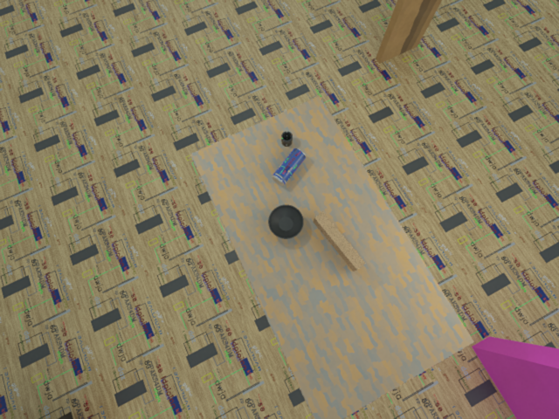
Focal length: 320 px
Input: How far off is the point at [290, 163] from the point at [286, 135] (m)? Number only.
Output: 0.130
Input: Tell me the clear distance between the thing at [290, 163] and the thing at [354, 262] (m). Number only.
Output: 0.156
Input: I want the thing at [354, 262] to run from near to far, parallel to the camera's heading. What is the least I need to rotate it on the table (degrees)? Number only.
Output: 34
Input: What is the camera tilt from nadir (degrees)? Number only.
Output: 16
